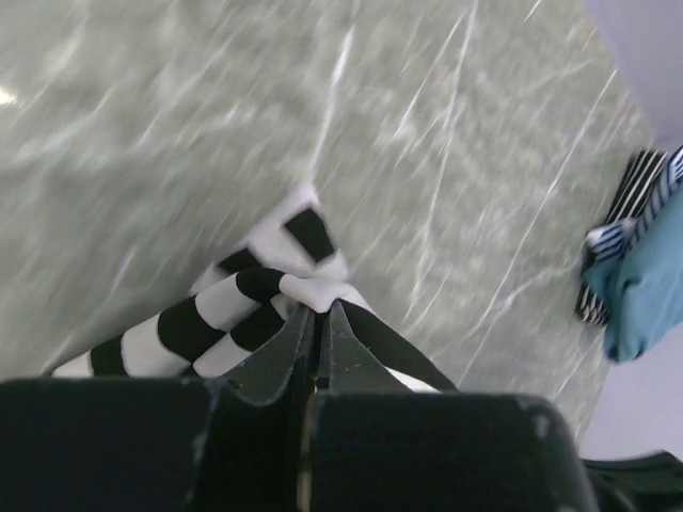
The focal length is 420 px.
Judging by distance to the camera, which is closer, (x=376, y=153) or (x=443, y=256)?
(x=376, y=153)

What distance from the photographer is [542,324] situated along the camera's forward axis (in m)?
0.463

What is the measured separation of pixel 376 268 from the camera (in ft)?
0.944

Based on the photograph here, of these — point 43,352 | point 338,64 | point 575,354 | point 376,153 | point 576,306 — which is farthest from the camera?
point 575,354

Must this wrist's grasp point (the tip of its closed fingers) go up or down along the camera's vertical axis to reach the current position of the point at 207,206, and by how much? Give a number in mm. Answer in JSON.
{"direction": "up", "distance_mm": 44}

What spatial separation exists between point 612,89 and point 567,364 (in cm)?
33.1

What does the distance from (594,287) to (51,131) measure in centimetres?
52.3

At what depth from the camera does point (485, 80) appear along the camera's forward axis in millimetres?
311

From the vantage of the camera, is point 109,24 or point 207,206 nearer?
point 109,24

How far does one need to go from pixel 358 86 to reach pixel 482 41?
0.403 feet

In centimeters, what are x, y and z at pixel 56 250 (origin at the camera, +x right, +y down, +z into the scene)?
(-11.9, -0.4, 17.3)

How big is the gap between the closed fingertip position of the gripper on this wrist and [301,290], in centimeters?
1.0

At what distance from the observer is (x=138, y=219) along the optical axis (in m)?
0.190

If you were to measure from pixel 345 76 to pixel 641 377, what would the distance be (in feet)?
2.177

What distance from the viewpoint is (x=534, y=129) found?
365mm

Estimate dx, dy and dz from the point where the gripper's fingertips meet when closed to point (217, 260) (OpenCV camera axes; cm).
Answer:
(-5.8, -1.7, 6.7)

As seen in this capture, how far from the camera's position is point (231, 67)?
0.653 ft

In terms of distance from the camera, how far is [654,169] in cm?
47.6

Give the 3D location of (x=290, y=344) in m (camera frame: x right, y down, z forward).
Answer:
(-0.012, 0.020, 0.100)

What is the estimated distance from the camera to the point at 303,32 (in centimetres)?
21.7

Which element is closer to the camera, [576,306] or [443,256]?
[443,256]

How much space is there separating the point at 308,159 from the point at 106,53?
0.107 metres

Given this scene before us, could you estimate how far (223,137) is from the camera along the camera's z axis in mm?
204

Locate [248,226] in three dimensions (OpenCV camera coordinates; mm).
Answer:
(-49, -17, 223)

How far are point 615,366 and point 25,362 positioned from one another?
29.66 inches

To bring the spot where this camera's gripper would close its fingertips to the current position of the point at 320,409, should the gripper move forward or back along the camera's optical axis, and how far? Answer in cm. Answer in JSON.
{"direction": "back", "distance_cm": 11.6}

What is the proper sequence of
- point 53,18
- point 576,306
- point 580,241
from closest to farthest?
point 53,18, point 580,241, point 576,306
